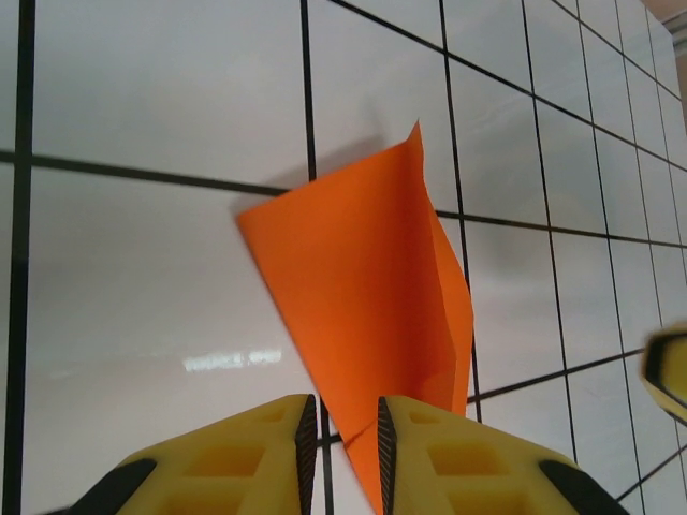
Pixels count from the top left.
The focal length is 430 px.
State the distance between the gripper fingertips and the orange paper at column 354, row 256. Answer: Distance is 10 cm.
